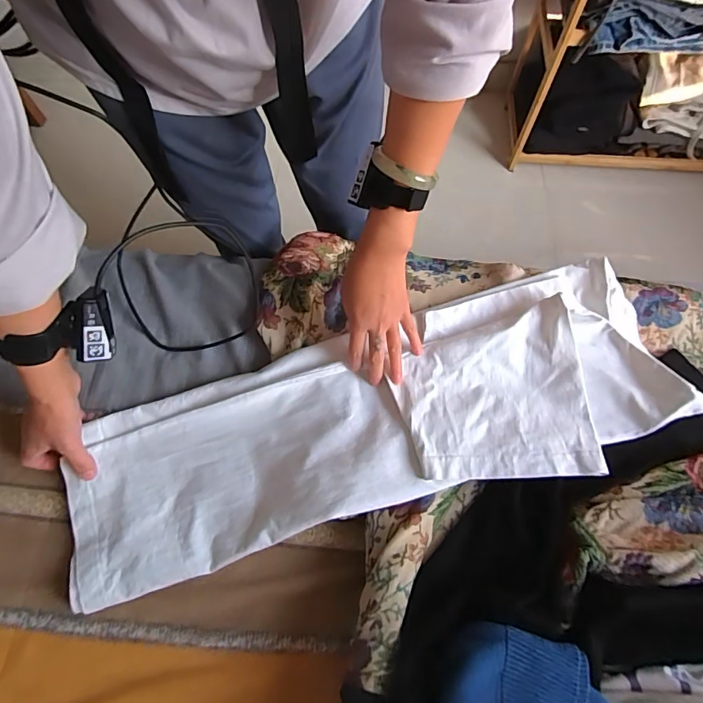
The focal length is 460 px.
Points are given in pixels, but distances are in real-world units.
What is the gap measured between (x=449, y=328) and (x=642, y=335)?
0.260 m

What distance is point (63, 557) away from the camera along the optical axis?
55.9 cm

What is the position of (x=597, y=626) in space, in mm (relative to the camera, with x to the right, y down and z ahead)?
(219, 241, 442)

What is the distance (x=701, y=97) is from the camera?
1.206 m

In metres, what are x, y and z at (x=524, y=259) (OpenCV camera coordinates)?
(0.529, -0.290, 1.392)

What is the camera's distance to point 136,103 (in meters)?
0.448

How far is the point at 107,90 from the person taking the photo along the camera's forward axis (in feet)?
1.477

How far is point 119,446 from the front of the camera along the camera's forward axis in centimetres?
57.1

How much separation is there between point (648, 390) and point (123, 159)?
0.889 metres

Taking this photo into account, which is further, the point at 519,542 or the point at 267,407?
the point at 267,407

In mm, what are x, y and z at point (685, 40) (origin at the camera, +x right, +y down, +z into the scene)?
(725, -678, 940)

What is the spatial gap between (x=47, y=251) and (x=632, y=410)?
600 mm

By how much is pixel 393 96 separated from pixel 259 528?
46.1 cm

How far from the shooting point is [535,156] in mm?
1333

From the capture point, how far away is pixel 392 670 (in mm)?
438

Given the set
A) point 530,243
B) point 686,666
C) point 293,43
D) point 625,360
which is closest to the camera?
point 293,43

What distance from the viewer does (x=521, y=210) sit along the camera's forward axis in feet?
4.616

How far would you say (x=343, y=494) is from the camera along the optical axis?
50.4cm

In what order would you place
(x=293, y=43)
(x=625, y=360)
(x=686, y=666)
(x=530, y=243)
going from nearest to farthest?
(x=293, y=43) → (x=686, y=666) → (x=625, y=360) → (x=530, y=243)

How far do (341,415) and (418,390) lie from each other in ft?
0.310

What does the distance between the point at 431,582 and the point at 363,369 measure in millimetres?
228

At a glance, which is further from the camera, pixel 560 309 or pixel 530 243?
pixel 530 243
